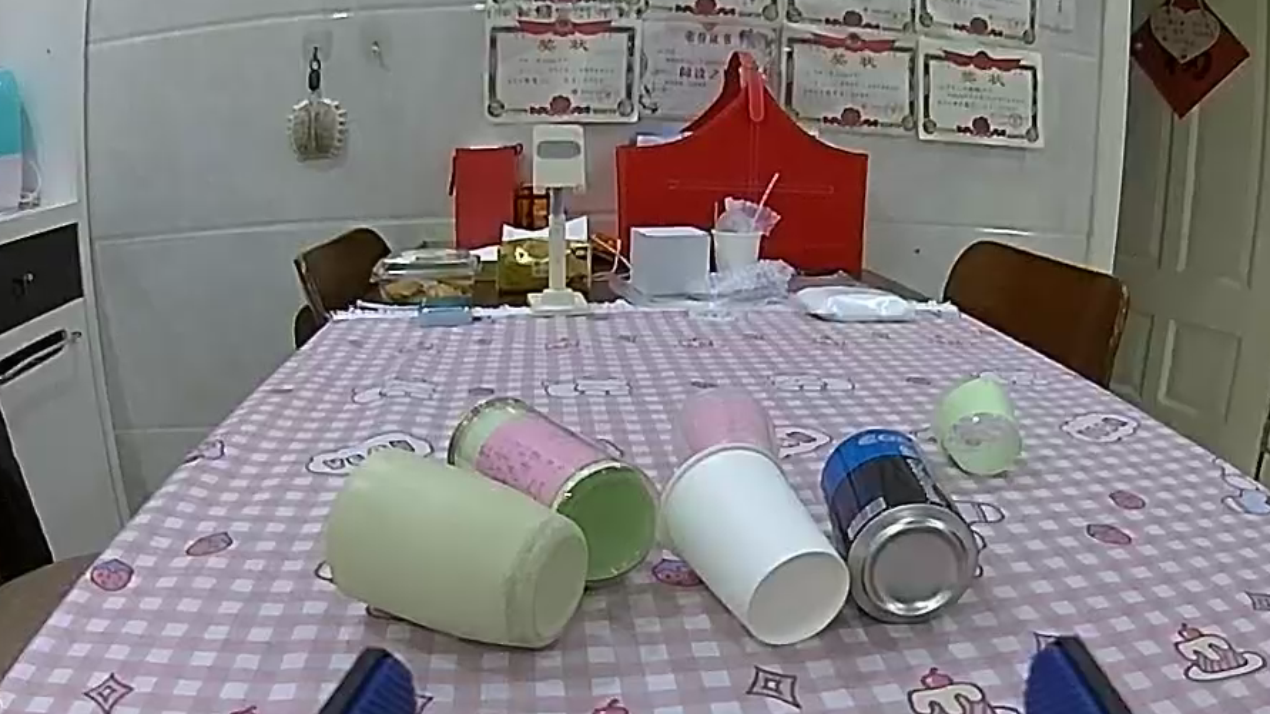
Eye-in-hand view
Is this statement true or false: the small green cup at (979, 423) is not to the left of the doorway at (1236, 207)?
False

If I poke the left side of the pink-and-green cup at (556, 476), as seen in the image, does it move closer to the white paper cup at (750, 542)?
Yes

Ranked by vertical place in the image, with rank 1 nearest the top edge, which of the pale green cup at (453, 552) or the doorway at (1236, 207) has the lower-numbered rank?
The doorway

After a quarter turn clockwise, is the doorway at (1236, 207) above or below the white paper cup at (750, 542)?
Below

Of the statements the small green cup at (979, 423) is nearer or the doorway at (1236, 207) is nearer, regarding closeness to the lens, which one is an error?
The doorway is nearer

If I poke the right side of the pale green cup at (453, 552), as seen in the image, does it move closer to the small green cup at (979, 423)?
No

